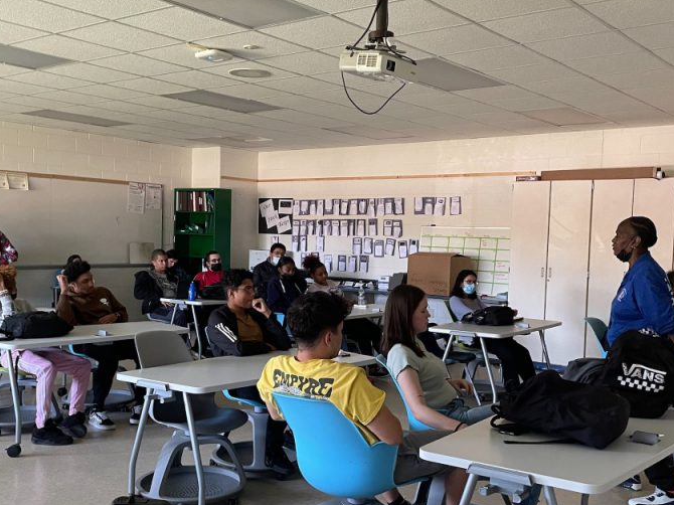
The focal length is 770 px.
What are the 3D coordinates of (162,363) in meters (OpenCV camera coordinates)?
(-0.99, 0.63, 4.28)

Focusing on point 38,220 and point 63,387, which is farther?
point 38,220

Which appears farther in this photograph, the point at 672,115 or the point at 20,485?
the point at 672,115

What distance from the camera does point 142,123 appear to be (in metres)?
8.84

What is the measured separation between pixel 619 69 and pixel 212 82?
3170 millimetres

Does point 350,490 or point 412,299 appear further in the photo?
point 412,299

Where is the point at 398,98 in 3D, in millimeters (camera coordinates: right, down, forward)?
(549, -1375, 6907)

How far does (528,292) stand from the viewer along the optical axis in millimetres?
8555

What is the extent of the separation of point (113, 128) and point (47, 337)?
4948 millimetres

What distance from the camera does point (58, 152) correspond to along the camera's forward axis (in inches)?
380

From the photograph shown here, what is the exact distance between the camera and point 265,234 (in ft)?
38.0

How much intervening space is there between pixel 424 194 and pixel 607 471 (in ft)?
25.3

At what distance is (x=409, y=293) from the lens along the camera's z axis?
11.1 feet

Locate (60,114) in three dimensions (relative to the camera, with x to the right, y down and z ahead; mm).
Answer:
(-3020, -1510, 8341)

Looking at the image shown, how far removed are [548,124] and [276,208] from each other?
461 centimetres

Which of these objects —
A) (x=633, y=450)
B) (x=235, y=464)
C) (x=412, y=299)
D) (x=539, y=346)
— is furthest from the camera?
(x=539, y=346)

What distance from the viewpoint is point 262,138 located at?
9.92m

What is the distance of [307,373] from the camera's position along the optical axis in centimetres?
274

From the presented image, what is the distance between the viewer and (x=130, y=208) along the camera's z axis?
34.8ft

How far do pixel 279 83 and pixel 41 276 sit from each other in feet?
15.6

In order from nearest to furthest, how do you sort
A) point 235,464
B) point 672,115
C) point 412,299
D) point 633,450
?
point 633,450 → point 412,299 → point 235,464 → point 672,115

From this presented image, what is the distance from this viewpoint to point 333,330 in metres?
2.86

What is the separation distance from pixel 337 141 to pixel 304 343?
742 cm
